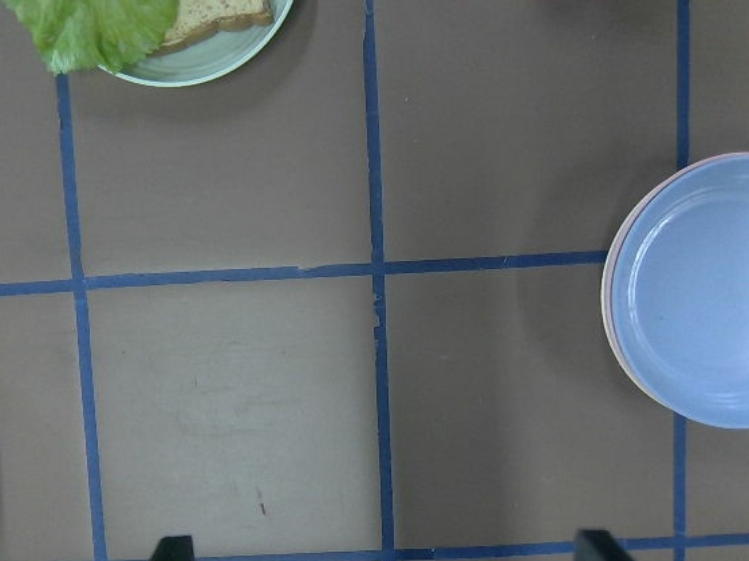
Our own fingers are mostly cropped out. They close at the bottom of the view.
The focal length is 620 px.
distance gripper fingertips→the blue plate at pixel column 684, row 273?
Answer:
My estimate: 43.0 centimetres.
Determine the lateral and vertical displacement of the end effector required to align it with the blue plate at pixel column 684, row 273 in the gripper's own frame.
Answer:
Shift 26.4 centimetres to the right and 6.2 centimetres up.
